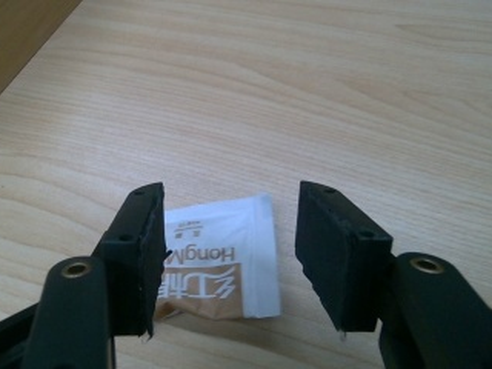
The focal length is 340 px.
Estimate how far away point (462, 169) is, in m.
0.152
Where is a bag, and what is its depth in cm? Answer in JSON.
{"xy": [219, 279], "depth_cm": 13.9}
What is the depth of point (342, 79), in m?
0.187
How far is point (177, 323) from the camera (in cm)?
13.2
